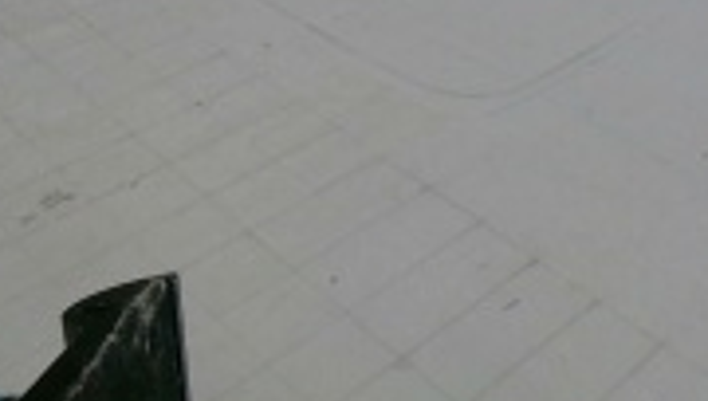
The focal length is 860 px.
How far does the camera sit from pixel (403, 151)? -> 0.253 meters
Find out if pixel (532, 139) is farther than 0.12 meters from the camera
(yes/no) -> yes
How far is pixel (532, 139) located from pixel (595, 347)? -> 0.081 meters
